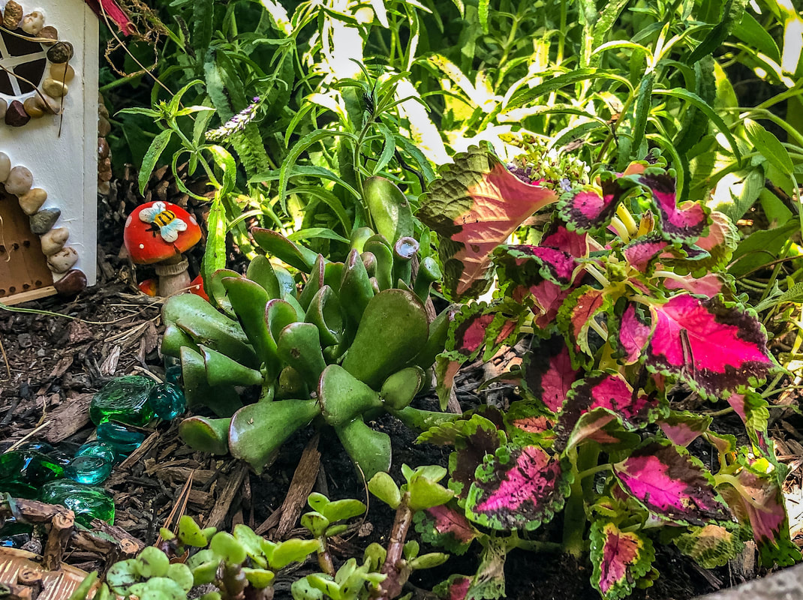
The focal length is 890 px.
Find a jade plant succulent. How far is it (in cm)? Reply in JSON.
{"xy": [311, 341], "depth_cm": 31.4}
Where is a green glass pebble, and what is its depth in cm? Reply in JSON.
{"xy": [79, 500], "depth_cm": 31.4}
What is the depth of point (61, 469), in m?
0.342
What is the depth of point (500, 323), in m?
0.288
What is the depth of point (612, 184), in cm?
25.9
